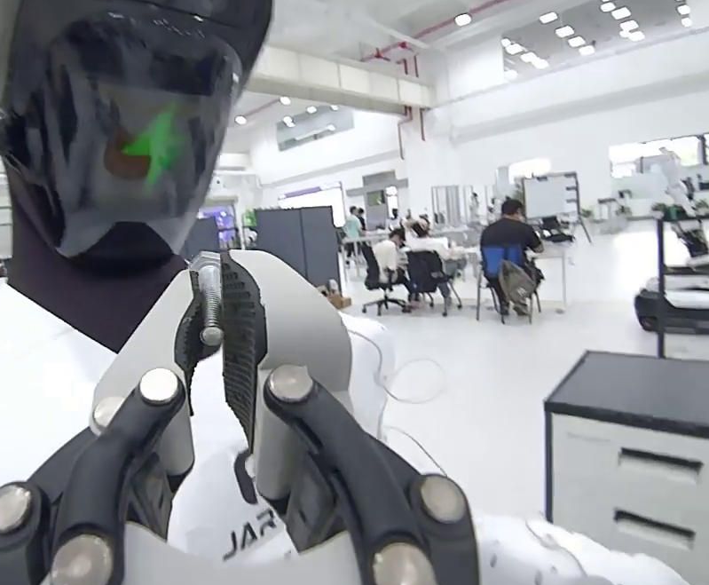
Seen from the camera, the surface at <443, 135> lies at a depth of 736.3 cm.
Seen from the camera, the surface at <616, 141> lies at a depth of 604.6 cm.
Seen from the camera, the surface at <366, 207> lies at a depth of 687.5 cm.
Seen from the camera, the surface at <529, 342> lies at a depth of 431.4 cm.
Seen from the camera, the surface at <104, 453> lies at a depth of 6.7 cm.
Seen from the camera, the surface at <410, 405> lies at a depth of 311.2 cm.
